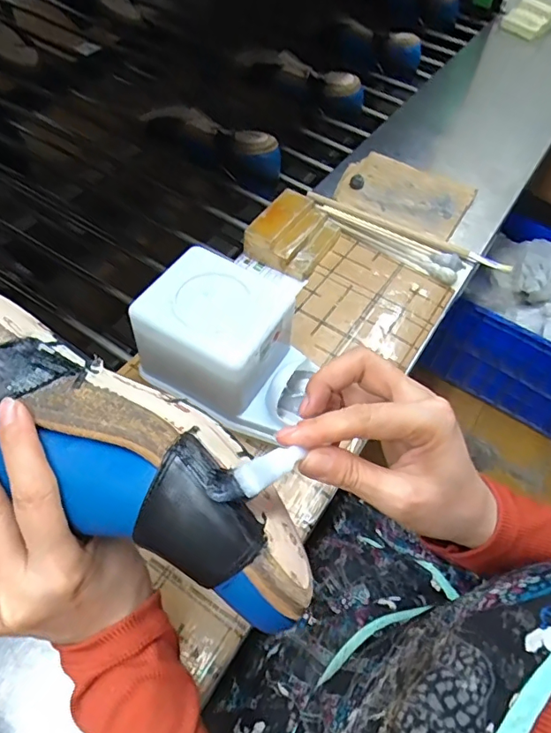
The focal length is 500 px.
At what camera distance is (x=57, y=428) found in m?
0.22

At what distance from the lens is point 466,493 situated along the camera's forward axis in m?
0.25

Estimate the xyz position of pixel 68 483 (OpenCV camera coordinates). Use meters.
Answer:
(-0.093, 0.053, 0.223)

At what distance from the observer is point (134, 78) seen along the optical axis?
3.429ft

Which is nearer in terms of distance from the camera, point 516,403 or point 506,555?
point 506,555

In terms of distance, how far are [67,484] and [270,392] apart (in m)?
0.23

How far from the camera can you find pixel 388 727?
19.0cm

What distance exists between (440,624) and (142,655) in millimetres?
151

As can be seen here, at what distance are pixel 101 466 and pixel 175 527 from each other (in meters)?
0.04

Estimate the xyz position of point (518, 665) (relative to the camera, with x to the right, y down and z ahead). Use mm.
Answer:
(93, 114, 190)

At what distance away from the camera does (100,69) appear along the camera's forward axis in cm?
103.0

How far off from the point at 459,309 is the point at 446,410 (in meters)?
1.08

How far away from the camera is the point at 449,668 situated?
198mm

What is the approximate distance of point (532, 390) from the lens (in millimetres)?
1323

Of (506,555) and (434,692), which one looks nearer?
(434,692)

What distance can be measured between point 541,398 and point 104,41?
1.32 m

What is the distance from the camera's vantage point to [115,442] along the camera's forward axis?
0.22m

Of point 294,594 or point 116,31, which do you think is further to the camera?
point 116,31

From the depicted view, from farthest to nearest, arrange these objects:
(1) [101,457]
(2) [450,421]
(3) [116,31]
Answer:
(3) [116,31] > (2) [450,421] > (1) [101,457]

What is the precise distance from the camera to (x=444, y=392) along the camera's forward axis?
1483 mm

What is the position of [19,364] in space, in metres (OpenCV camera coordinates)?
(-0.120, -0.001, 0.234)

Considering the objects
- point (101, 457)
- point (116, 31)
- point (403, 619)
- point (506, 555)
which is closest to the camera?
point (101, 457)

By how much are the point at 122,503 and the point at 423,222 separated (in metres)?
0.56
